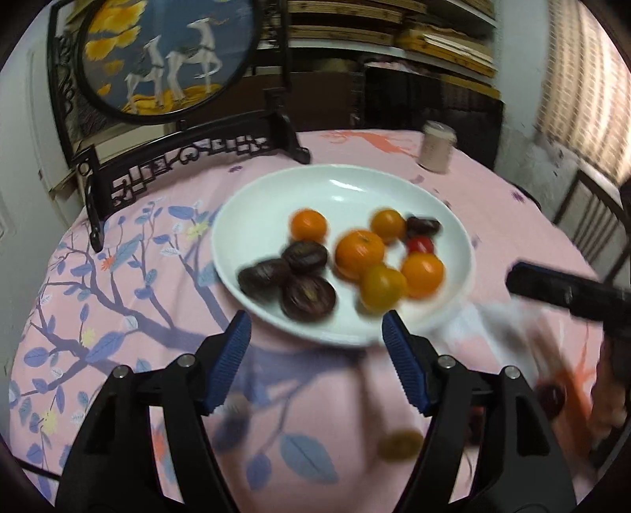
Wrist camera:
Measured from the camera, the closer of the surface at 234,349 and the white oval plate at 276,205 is the surface at 234,349.
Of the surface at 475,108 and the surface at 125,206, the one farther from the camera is the surface at 475,108.
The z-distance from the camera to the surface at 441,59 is 34.3 inches.
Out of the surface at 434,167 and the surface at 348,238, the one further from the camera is the surface at 434,167.
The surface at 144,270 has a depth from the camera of 8.6 inches.
